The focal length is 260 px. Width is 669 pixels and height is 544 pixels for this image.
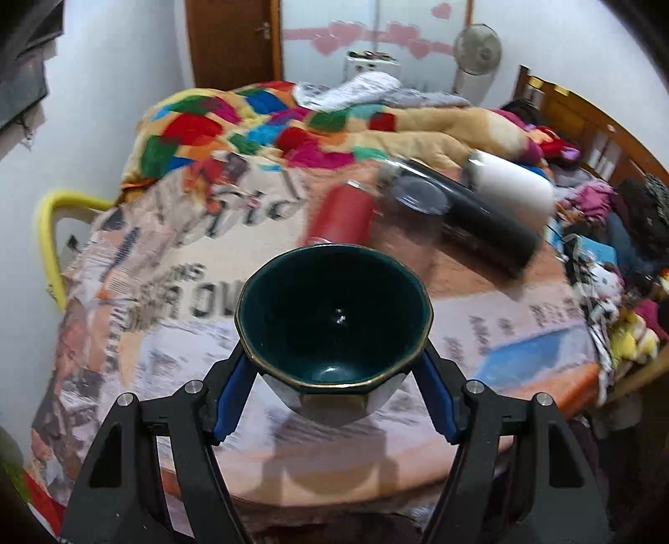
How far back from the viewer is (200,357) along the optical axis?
207 mm

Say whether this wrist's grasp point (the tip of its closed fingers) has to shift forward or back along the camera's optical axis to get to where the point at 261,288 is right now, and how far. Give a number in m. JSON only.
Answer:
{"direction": "back", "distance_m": 0.026}

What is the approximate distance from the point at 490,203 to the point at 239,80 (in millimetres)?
2690

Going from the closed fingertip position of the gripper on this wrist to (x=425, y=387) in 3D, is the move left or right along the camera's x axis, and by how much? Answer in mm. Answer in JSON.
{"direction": "right", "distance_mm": 35}

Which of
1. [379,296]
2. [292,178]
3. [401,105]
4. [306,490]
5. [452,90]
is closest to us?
[379,296]

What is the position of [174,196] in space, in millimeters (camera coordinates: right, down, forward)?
(-348, -159, 461)

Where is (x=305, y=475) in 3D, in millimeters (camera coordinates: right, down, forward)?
(-23, 159, 151)

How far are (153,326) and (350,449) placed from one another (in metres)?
0.239

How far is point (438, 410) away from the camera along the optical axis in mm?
73

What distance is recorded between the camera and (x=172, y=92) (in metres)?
1.567

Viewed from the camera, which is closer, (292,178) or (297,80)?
(292,178)

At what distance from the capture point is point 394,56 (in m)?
1.440

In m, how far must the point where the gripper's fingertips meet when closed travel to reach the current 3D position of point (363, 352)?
0.019

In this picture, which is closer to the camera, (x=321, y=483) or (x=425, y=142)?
(x=321, y=483)

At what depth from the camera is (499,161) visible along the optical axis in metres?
0.261

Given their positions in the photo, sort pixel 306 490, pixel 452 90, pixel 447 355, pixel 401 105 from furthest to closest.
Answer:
pixel 452 90 → pixel 401 105 → pixel 447 355 → pixel 306 490

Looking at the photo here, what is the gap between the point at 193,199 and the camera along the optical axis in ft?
1.449

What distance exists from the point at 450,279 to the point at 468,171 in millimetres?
147

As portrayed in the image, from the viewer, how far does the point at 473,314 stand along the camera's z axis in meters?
0.231

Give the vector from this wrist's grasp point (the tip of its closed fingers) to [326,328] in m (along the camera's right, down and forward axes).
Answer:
(-0.005, -0.003, 0.006)

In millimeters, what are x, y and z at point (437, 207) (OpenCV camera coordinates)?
(87, -53, 204)

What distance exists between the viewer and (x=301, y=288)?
12.2cm

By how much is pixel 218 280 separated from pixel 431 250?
22.2 cm

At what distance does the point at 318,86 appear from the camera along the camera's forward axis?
0.803 metres

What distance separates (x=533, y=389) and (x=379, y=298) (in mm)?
217

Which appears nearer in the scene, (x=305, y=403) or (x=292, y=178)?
(x=305, y=403)

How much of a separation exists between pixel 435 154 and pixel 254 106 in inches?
24.12
